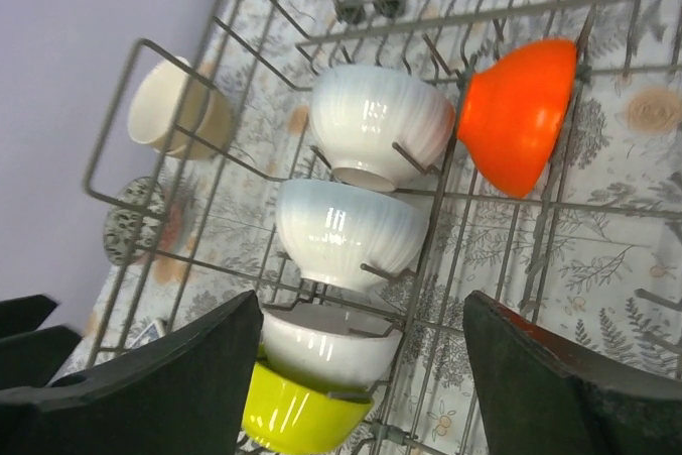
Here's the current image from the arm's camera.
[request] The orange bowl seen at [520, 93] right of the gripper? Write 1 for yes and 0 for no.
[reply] 1
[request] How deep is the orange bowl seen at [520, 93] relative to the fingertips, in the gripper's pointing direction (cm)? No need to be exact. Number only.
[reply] 17
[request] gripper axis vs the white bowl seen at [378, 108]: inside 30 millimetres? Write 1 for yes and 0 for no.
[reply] 0
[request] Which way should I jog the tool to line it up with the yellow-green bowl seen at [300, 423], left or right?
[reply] left
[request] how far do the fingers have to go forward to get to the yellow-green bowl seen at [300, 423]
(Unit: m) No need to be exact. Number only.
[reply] 0.01
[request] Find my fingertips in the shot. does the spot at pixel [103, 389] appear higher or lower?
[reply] lower
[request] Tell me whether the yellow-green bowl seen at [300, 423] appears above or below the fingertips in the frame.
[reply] below
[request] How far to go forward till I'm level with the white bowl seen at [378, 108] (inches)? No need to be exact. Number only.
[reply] 7
